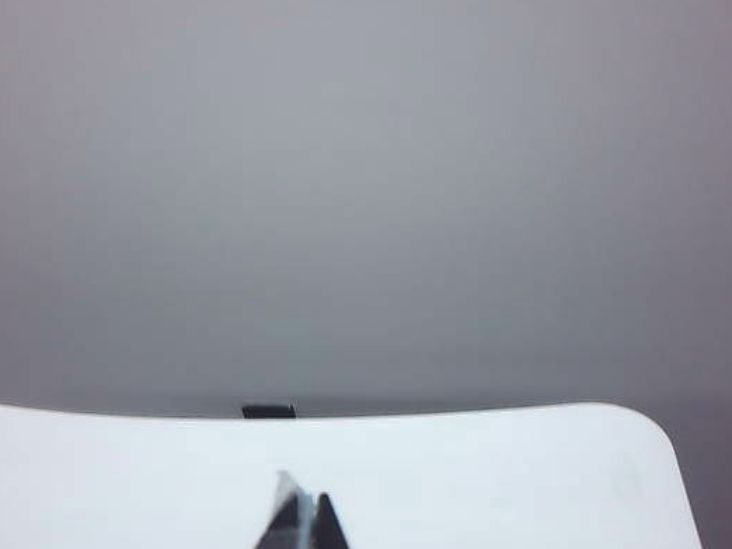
What's the depth of point 76,133 in this frame in metres? Round it. Answer in JSON.
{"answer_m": 0.83}

Tell me how far into the scene point 581,441 sits, measured from the camera. I need it in metres. Round it. Answer in JSON.
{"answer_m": 0.48}

Which one is farther, camera-wise: point 675,181 or point 356,282? Answer in JSON.
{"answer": "point 356,282"}

Along the viewing direction, how far away is point 720,185 in metres? Round it. Answer in JSON.
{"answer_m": 0.69}

More than 2 m between the camera and point 309,233? Answer in JSON.
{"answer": false}

Please verify whether the lens is less than 0.27 m from point 537,18. Answer in JSON.
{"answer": false}

